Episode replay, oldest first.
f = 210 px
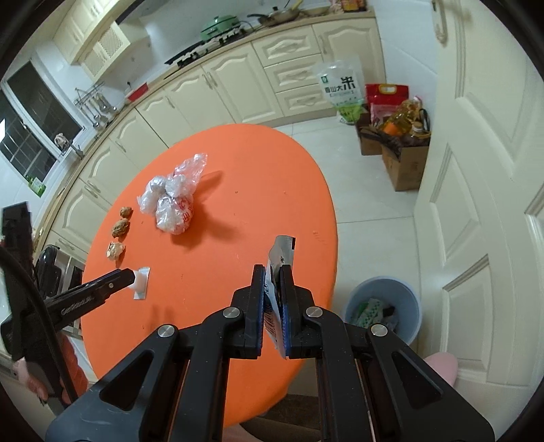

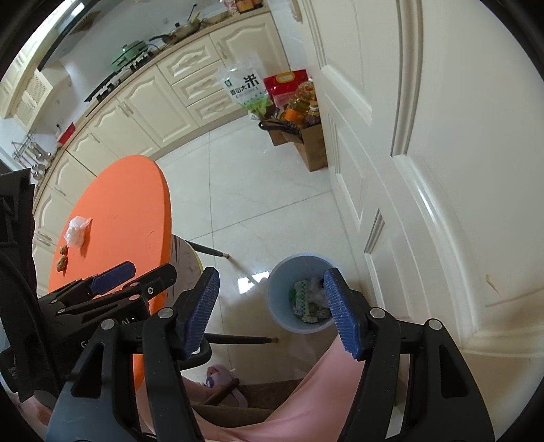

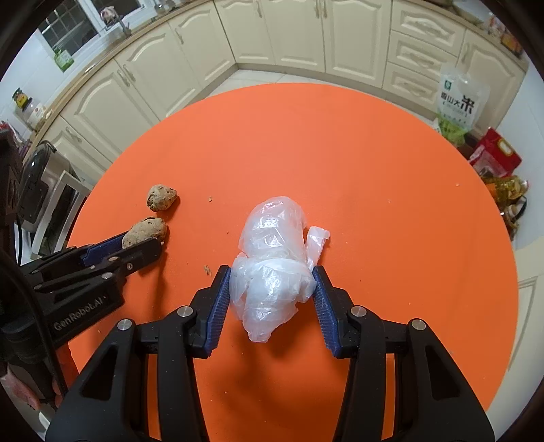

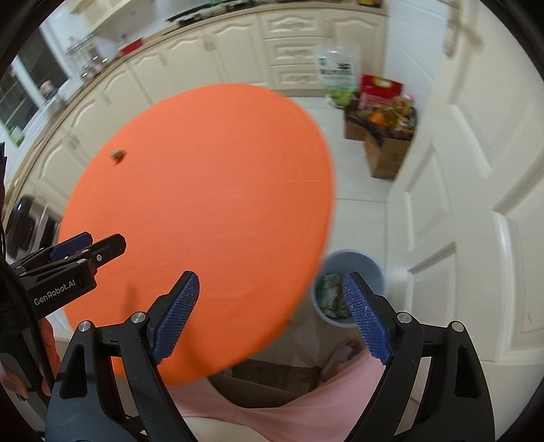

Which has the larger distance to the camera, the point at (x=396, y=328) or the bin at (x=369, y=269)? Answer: the bin at (x=369, y=269)
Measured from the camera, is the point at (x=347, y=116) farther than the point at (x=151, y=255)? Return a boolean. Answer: true
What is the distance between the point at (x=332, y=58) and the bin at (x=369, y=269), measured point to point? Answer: 1255 millimetres
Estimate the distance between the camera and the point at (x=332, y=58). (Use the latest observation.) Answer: 1018 millimetres
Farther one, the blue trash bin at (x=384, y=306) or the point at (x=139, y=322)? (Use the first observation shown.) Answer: the blue trash bin at (x=384, y=306)
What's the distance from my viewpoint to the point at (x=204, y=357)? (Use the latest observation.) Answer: 161 millimetres
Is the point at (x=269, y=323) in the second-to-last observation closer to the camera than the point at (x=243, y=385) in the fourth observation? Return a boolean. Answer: true
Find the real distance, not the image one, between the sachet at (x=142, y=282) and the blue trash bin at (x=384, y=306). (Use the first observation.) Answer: 768 millimetres
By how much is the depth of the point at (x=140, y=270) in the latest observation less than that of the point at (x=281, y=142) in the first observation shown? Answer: 87 millimetres
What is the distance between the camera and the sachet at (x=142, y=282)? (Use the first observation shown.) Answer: 254 millimetres
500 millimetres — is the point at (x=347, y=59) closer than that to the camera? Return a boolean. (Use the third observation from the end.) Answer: true
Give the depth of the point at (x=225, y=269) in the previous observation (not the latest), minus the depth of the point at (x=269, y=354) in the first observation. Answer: -46 millimetres
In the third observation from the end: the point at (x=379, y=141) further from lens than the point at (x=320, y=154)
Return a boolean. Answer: false
